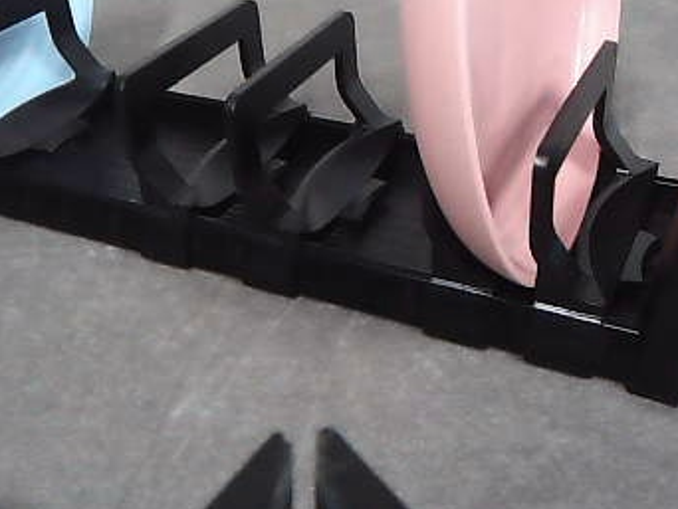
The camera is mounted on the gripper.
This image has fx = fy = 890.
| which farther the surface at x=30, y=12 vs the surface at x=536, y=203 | the surface at x=30, y=12 |
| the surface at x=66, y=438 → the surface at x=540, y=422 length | 15.2 centimeters |
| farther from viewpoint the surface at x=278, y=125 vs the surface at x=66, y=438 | the surface at x=278, y=125 |
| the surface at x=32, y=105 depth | 44.7 centimeters |
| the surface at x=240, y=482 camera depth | 10.8 centimeters |
